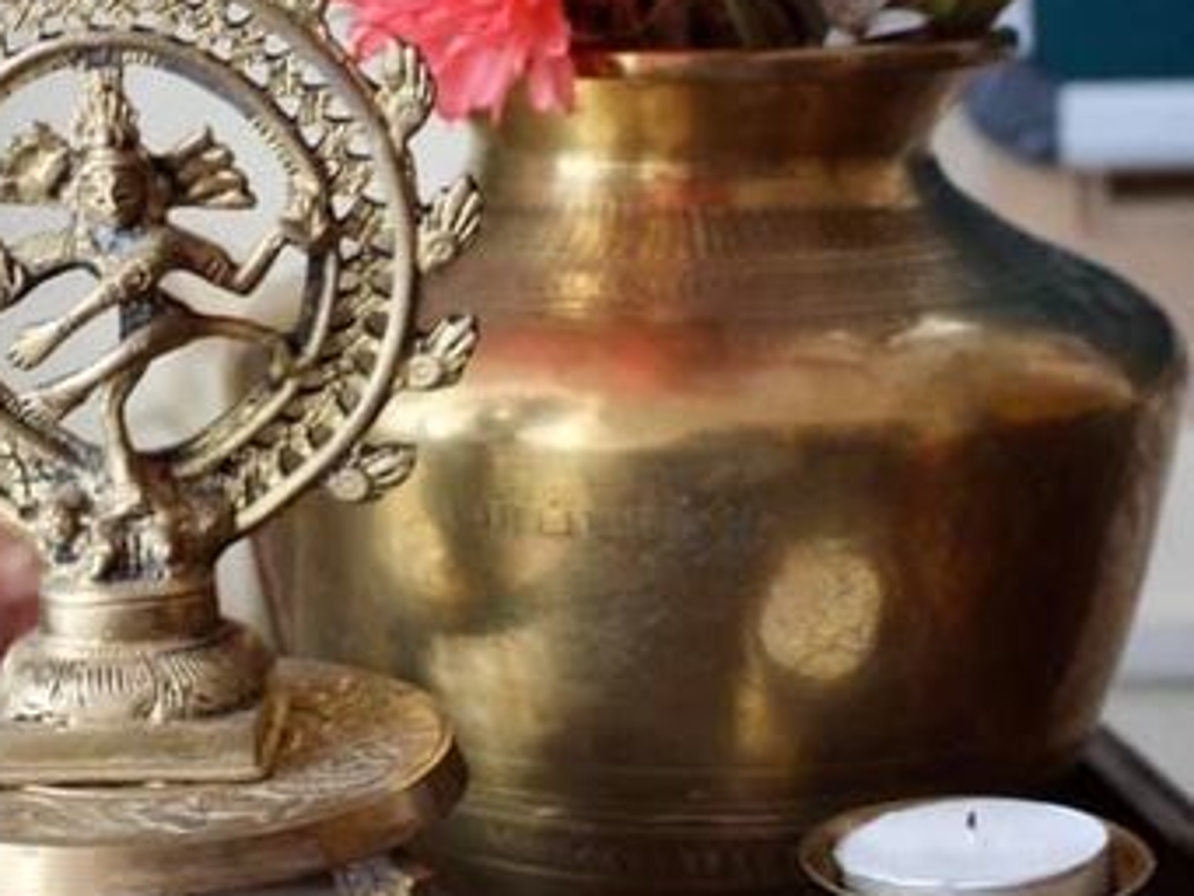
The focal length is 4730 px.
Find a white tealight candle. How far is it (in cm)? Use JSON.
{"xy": [978, 859], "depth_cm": 68.1}
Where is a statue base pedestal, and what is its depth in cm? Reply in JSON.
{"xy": [134, 852], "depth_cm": 64.2}
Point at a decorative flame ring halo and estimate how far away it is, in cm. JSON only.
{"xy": [117, 236], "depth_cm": 68.0}
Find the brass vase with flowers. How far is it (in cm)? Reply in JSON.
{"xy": [747, 491], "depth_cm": 71.8}
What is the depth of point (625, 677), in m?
0.73
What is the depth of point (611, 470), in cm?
72.0
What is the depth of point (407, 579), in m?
0.74
